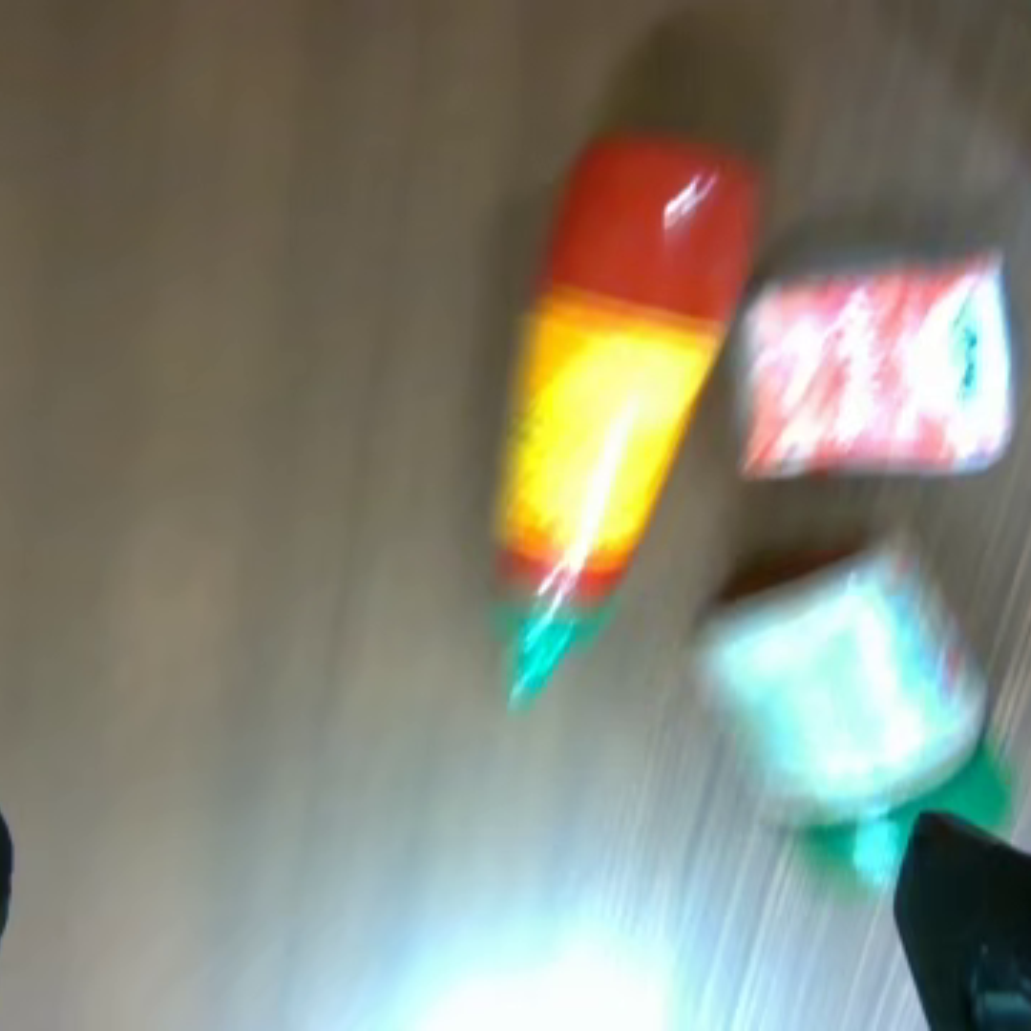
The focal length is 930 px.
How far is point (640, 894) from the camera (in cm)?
34.2
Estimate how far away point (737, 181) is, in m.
0.28
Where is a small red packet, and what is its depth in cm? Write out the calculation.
Location: (877, 396)
Endpoints: (869, 270), (879, 470)
Apparent size = √((879 - 869)² + (470 - 270)²) = 200 px
True size ≈ 6.2 cm
Depth = focal length · true size / apparent size = 930 · 6.2 / 200 = 28.8 cm
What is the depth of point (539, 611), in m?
0.32
